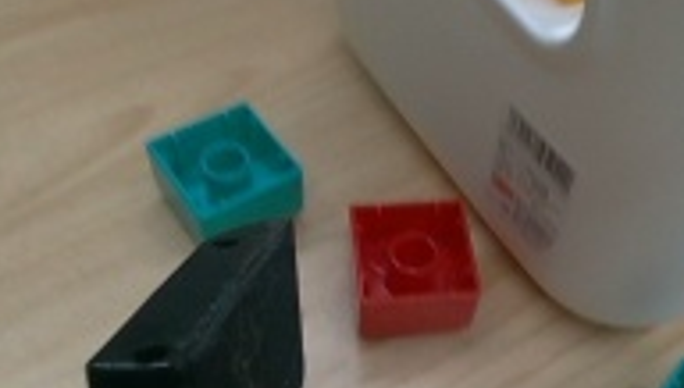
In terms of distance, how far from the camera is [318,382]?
0.679 ft

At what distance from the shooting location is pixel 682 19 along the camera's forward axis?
12.5 cm

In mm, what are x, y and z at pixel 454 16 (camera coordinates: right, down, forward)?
(28, -44, 189)

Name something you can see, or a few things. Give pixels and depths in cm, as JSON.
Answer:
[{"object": "red brick", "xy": [418, 268], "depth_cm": 21.3}, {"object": "teal brick", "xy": [226, 165], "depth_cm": 22.9}]

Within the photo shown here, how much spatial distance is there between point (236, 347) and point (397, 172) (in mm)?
171

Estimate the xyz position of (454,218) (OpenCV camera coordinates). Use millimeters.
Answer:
(32, 7, 215)

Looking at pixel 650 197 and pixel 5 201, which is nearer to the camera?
pixel 650 197

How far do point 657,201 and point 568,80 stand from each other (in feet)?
0.11

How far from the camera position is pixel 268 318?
93 millimetres

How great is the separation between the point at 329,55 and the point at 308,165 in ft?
0.17

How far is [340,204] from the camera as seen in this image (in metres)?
0.24

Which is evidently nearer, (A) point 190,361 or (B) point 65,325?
(A) point 190,361

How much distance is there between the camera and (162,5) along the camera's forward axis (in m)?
0.29

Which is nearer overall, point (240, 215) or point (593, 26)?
point (593, 26)

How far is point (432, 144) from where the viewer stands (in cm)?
23.4

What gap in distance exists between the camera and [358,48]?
26.0 centimetres

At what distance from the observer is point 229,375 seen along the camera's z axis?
3.21 inches

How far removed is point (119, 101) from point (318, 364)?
11.4 cm
